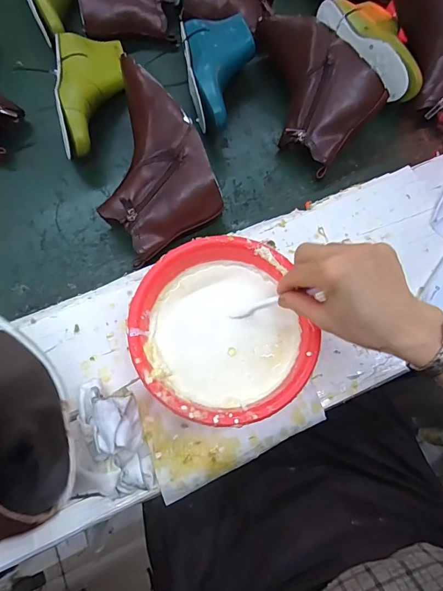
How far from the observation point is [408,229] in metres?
0.517

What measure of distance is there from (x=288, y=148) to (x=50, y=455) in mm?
506

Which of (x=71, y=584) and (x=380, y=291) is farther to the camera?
(x=71, y=584)

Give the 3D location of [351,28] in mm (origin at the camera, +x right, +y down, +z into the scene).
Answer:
(205, -421, 608)

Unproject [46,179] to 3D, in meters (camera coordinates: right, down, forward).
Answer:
(-0.262, -0.174, 0.579)

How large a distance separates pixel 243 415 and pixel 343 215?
0.991 ft

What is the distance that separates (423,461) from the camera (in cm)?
48.2

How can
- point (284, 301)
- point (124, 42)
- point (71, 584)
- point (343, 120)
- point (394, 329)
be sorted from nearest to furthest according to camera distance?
point (394, 329)
point (284, 301)
point (343, 120)
point (124, 42)
point (71, 584)

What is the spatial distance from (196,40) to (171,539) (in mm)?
684

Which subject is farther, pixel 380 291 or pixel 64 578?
pixel 64 578

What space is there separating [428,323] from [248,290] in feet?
0.618

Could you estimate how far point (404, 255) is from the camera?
19.92 inches

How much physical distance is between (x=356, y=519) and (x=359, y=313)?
8.58 inches

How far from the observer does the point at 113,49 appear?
24.19 inches

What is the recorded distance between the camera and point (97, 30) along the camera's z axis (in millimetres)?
610

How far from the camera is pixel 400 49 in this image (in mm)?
568

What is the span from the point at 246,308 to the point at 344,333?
0.130 metres

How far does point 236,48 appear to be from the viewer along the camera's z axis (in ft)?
1.867

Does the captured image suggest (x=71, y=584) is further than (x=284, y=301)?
Yes

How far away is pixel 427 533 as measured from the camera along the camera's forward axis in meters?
0.381

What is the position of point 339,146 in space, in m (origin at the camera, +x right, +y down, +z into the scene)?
(0.168, -0.212, 0.548)

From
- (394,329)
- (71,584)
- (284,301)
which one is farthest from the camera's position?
(71,584)

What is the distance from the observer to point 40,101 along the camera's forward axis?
628mm
